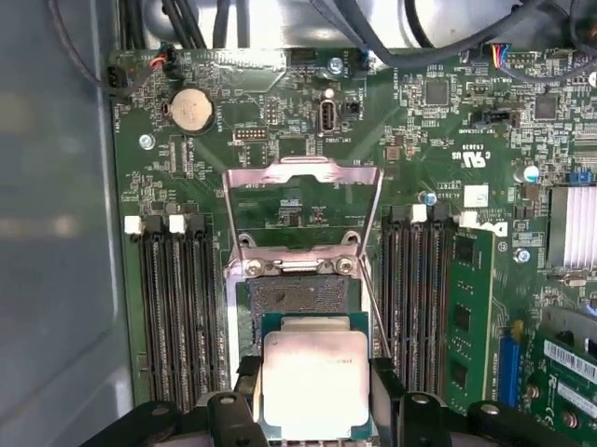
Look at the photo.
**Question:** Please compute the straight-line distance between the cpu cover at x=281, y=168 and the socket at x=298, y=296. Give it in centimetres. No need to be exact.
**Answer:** 8 centimeters

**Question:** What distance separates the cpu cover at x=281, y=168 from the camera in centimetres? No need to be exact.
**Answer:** 14 centimeters

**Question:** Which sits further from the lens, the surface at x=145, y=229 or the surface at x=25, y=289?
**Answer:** the surface at x=145, y=229

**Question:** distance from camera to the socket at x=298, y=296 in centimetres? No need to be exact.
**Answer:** 19 centimeters

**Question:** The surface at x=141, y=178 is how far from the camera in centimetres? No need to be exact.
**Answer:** 19 centimeters

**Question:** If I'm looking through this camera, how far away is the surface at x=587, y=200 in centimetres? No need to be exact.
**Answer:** 19 centimeters

